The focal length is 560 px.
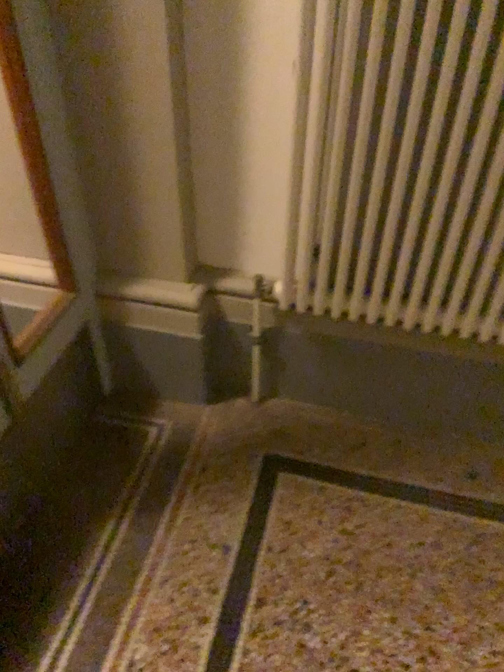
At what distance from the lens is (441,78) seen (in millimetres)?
1077

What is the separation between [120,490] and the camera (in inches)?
60.8

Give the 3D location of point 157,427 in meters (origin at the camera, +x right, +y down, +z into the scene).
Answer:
(-0.28, 0.30, 1.72)

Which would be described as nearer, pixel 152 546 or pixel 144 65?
pixel 144 65

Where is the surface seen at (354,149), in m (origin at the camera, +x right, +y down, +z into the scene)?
(0.22, -0.38, 1.18)

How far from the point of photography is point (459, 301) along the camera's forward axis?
4.44 ft

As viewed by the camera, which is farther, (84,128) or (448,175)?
(84,128)

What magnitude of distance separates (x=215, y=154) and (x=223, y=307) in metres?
0.44

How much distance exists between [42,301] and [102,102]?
645mm

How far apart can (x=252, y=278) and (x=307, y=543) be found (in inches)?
28.4

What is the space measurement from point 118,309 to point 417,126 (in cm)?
93

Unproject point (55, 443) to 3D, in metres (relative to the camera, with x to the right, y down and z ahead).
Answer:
(-0.53, 0.31, 1.54)

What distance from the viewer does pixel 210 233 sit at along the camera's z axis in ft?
5.10

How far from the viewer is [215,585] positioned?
1354 mm

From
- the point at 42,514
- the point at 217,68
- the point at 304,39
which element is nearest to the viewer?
the point at 304,39

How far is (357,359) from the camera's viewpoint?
5.40ft

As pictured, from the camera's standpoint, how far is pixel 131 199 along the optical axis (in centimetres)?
143

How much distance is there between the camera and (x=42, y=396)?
1.42 metres

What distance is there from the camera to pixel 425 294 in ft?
4.57

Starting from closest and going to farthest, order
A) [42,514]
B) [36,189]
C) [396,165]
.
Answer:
[396,165] < [36,189] < [42,514]

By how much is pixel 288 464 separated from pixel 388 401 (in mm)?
365

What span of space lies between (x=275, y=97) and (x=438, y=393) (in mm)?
948
